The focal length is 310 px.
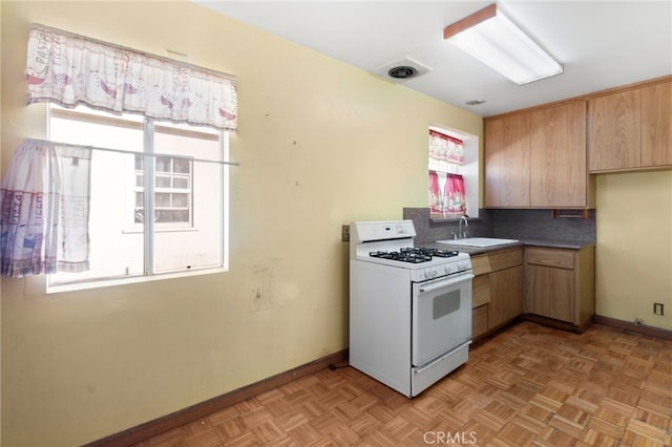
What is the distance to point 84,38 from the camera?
150cm

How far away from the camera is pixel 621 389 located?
217cm

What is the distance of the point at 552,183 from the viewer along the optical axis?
3479 mm

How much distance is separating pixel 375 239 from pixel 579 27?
1.93 meters

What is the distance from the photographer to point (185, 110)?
1.78 m

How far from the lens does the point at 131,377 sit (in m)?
1.67

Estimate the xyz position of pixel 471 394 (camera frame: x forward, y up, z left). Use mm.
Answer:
(2139, -1161, -925)

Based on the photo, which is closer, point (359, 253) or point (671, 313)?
point (359, 253)

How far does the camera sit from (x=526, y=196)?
3.70 meters

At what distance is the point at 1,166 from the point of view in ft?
4.42

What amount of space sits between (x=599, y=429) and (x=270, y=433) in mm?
1859

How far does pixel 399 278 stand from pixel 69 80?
2061mm

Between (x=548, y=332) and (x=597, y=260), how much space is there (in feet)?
3.37

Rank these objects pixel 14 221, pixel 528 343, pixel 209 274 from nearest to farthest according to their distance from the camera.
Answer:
pixel 14 221 → pixel 209 274 → pixel 528 343

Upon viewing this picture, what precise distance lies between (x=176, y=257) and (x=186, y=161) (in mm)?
692

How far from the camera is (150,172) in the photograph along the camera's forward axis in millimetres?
1773

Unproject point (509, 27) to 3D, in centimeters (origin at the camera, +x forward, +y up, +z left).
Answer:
(194, 121, -107)

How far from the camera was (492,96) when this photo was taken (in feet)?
10.6

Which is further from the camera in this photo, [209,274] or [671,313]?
[671,313]

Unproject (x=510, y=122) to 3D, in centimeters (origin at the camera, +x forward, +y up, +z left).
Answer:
(380, 123, -211)

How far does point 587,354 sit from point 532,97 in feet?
8.28

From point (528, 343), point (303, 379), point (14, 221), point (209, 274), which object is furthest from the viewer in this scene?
point (528, 343)

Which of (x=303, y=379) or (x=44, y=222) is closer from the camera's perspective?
(x=44, y=222)
